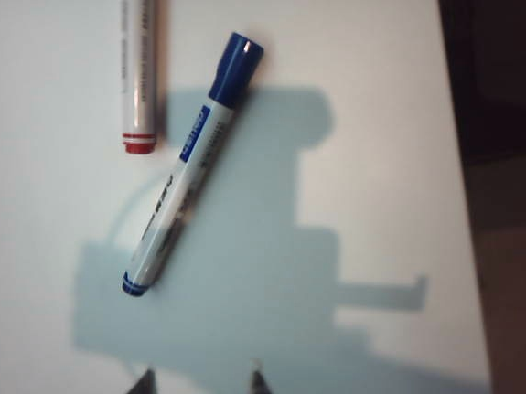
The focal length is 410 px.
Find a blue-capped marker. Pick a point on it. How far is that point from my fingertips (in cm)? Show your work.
Where the fingertips would meet: pixel (202, 387), depth: about 9.5 cm
Blue-capped marker: pixel (188, 166), depth: about 20.4 cm
Forward = object depth - fingertip depth = 20.4 - 9.5 = 10.9 cm
Right of the fingertips: about -1.7 cm
Down from the fingertips: about -6.4 cm
Straight-line distance = sqrt(forward^2 + right^2 + down^2) = sqrt(10.9^2 + (-1.7)^2 + (-6.4)^2) = 12.8 cm
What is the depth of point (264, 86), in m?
0.204
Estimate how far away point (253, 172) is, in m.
0.214
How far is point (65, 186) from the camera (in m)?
0.234
